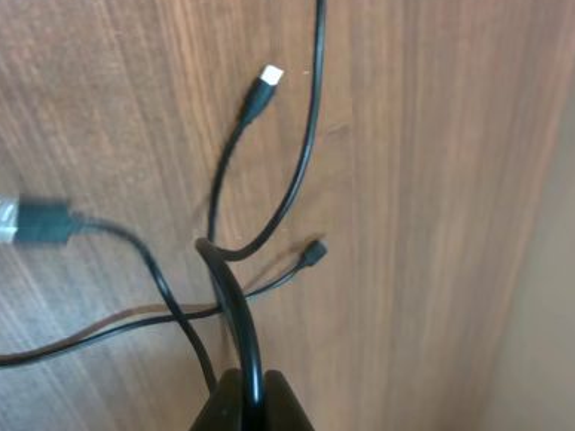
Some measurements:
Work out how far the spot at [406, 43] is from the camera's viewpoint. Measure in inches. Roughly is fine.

11 inches

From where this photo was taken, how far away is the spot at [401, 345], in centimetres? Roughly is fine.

45 centimetres

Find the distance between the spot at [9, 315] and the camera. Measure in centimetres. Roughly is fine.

19 centimetres

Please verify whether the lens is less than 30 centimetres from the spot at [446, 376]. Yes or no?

no

